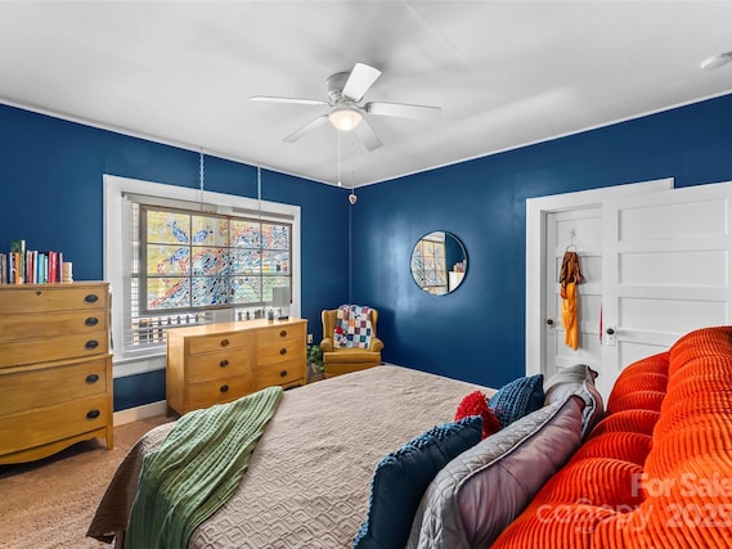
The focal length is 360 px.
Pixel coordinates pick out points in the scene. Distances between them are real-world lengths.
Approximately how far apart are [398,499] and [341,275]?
173 inches

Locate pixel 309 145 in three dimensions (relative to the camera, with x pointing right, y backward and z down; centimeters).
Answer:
(-57, -352, -127)

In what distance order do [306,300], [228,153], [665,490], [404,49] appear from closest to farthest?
[665,490] < [404,49] < [228,153] < [306,300]

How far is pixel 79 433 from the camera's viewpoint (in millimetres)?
2518

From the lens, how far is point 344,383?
2359 millimetres

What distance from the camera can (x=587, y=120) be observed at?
3.02 m

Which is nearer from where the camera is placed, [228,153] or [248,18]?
[248,18]

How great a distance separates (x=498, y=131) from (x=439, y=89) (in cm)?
105

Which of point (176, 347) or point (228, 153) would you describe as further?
point (228, 153)

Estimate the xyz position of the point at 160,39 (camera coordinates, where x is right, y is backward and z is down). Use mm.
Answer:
(-1107, -1878, -1262)

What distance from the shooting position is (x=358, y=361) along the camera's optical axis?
163 inches

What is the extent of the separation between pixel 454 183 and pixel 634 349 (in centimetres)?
234

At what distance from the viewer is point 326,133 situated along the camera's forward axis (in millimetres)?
3208

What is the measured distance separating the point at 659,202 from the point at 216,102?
331 centimetres

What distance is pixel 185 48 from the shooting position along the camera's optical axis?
6.41ft

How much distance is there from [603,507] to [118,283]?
3.64 m

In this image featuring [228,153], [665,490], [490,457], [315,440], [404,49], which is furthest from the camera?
[228,153]

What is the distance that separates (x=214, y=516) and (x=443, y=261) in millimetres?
3552

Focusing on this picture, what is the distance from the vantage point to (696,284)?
2.56 m

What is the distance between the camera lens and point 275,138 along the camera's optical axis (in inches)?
130

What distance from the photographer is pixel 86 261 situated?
2959 mm

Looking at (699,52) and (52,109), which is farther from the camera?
(52,109)

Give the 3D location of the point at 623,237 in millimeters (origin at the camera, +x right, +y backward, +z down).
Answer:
(1978, -2849, -289)
